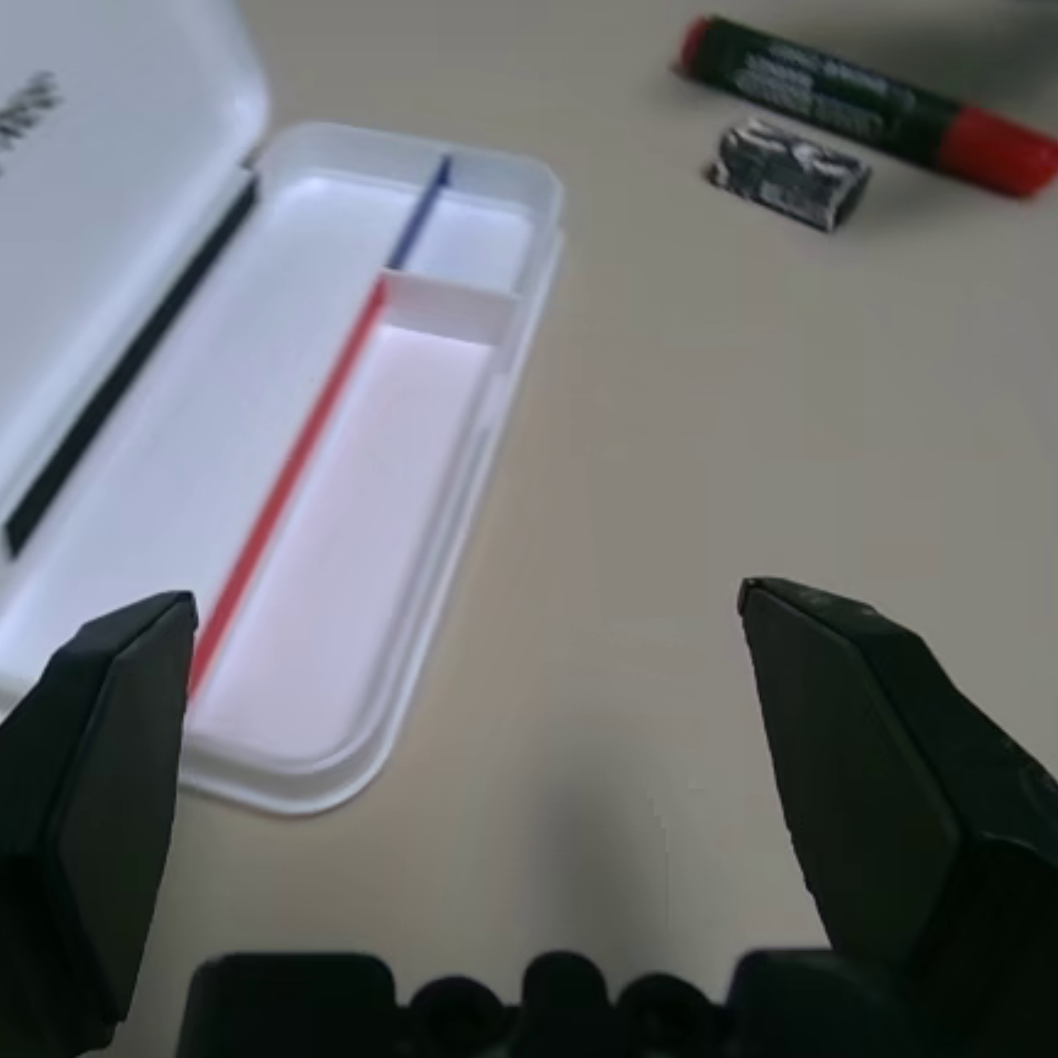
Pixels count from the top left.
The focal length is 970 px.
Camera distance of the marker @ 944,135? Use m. 0.300
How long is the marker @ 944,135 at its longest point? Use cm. 12.7
